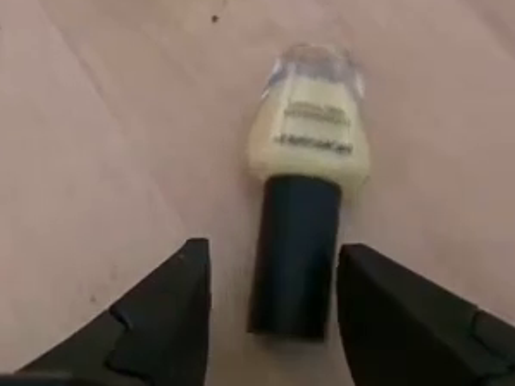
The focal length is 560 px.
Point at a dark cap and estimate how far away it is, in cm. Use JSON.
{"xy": [300, 221], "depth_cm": 11.2}
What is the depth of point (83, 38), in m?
0.14
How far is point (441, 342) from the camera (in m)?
0.07
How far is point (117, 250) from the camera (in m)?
0.12
